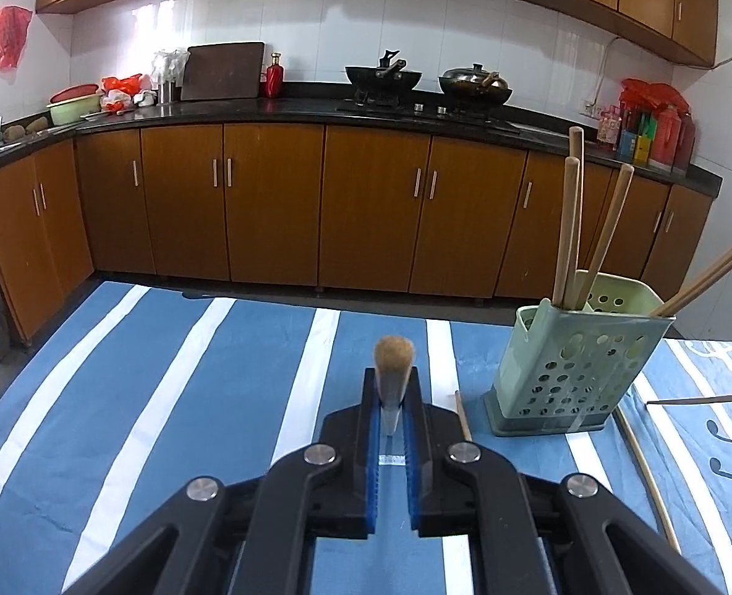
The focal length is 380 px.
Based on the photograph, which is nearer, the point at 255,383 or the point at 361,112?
the point at 255,383

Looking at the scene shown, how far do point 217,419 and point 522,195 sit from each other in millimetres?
1408

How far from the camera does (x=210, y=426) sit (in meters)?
0.300

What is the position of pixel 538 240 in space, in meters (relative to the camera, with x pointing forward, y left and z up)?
(1.484, -0.732, 0.239)

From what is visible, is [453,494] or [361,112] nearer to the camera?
[453,494]

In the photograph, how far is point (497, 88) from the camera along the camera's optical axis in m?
1.330

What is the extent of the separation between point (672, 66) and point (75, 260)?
11.381 feet

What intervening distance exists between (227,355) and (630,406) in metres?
0.454

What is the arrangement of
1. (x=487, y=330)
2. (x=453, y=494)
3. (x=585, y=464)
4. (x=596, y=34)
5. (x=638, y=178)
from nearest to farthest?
1. (x=453, y=494)
2. (x=585, y=464)
3. (x=487, y=330)
4. (x=638, y=178)
5. (x=596, y=34)

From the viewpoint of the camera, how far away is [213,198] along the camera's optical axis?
1386mm

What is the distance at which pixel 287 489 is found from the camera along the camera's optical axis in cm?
6.4

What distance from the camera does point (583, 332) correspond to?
0.248 m

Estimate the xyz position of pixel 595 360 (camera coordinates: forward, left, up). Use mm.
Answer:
(267, -186, -53)

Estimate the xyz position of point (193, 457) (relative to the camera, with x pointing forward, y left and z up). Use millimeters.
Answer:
(270, 144, -131)

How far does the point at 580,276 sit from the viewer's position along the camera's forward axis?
0.735 feet

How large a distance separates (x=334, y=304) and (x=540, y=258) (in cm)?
92.0

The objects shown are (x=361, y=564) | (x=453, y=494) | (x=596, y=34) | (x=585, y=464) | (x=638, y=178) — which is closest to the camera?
(x=453, y=494)

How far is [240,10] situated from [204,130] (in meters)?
0.835

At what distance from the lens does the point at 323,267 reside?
5.113 ft

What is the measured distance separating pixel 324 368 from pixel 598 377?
0.262 meters

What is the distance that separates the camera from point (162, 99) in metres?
1.566

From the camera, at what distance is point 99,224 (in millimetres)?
1432

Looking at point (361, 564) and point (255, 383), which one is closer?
point (361, 564)
